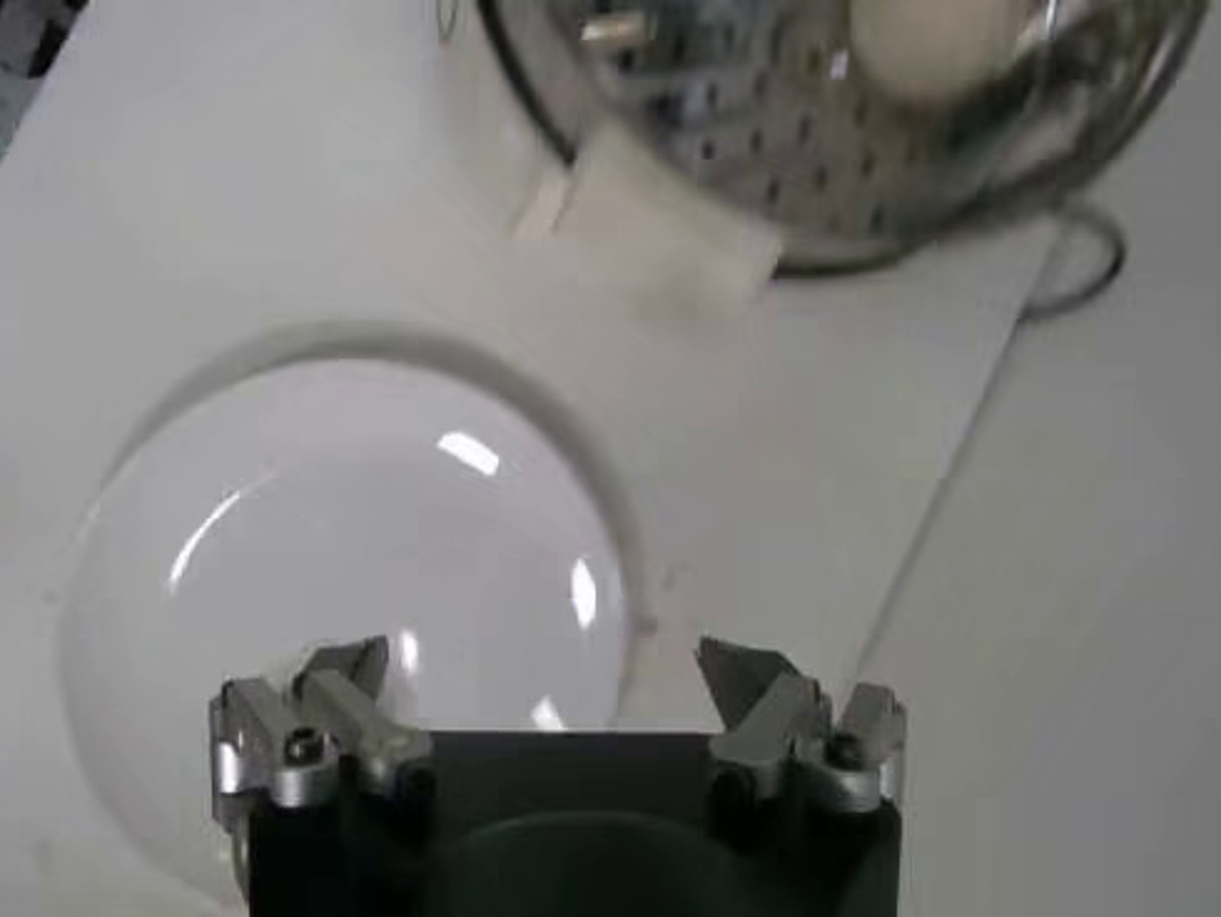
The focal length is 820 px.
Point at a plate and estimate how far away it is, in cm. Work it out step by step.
Pixel: (337, 574)
Opposite edges: (64, 670), (592, 497)
Size in pixels = √((592 − 64)² + (670 − 497)²) = 556 px
Actual size ≈ 29.8 cm
Depth = focal length × actual size / size in pixels = 820 × 29.8 / 556 = 43.9 cm
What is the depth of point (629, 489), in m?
0.503
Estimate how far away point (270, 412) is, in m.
0.438
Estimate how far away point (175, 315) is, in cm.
44.6
